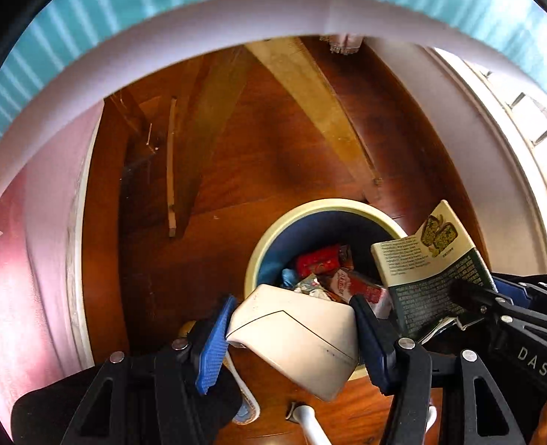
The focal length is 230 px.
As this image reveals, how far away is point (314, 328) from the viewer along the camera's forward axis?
0.089 m

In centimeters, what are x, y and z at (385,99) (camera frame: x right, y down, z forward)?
(40.1, -46.9, 69.0)

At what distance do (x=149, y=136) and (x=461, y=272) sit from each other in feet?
2.435

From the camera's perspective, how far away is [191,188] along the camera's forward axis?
0.327 metres

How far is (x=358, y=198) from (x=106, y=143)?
0.603 metres

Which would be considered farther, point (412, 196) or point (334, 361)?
point (412, 196)

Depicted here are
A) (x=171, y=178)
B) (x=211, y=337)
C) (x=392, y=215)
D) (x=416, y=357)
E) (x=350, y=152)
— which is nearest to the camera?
(x=416, y=357)

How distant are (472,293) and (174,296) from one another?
0.546 meters

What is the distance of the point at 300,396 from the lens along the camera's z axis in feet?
1.345

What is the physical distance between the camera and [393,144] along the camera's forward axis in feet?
2.033

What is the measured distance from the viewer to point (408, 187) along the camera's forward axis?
571 millimetres

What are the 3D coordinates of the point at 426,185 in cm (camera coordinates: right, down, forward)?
(45.9, -12.2, 57.4)

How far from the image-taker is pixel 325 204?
280 mm

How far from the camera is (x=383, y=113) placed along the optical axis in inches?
26.11

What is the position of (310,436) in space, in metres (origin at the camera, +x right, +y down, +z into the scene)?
(0.058, 0.385, 0.273)

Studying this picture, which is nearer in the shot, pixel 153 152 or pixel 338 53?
pixel 153 152

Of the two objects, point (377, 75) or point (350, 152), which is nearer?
point (350, 152)

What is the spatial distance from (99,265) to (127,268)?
0.252 meters

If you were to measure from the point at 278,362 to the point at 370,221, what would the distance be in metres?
0.263

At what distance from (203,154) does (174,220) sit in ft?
0.587

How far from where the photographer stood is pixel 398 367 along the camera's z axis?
0.183ft

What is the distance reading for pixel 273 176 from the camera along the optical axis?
0.571 m

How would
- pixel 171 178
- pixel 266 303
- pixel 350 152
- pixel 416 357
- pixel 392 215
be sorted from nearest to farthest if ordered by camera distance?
pixel 416 357, pixel 266 303, pixel 350 152, pixel 171 178, pixel 392 215
